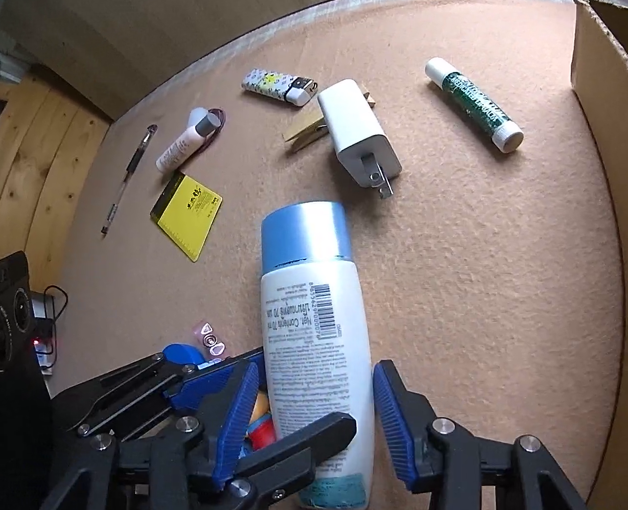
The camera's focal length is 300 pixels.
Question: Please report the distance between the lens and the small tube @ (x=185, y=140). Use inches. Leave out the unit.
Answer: 9.1

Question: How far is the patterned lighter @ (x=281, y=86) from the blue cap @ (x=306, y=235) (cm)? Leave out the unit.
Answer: 13.9

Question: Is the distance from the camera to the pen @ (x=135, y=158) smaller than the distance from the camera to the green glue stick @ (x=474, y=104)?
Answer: No.

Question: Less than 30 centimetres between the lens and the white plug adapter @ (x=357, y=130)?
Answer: Yes.

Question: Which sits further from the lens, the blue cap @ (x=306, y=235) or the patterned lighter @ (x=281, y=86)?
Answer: patterned lighter

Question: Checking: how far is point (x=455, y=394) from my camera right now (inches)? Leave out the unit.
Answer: 4.2

